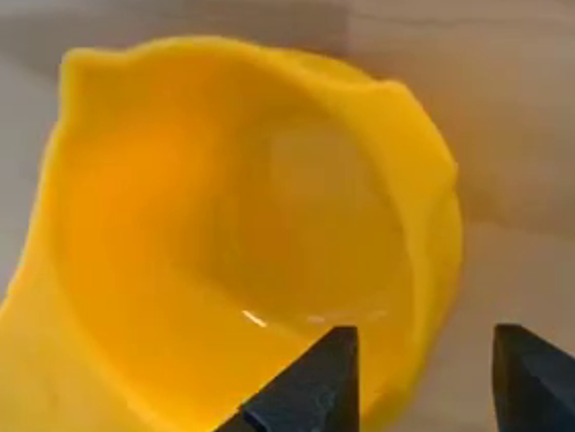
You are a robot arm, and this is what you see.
In this picture, how far from the camera is the spot at pixel (x=148, y=105), in centimetres? Format: JSON
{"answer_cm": 12.0}
In this picture, how far from the camera is the spot at pixel (x=222, y=412), in centimetres? Format: JSON
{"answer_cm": 12.6}
In this picture, how far from the camera is the spot at pixel (x=157, y=338), in centimetres? Format: JSON
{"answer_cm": 13.5}
In this picture, how far from the camera is the spot at pixel (x=438, y=268), in centimetres? Format: JSON
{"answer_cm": 10.3}
In this picture, how far from the camera is the spot at pixel (x=557, y=163), in centimetres? Format: JSON
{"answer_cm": 11.6}
In this picture, how far from the camera is the spot at pixel (x=325, y=126), in centimetres? Format: JSON
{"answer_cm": 13.3}
Camera-to-spot at pixel (x=138, y=68) range, in centimetres? Format: JSON
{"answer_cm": 11.1}
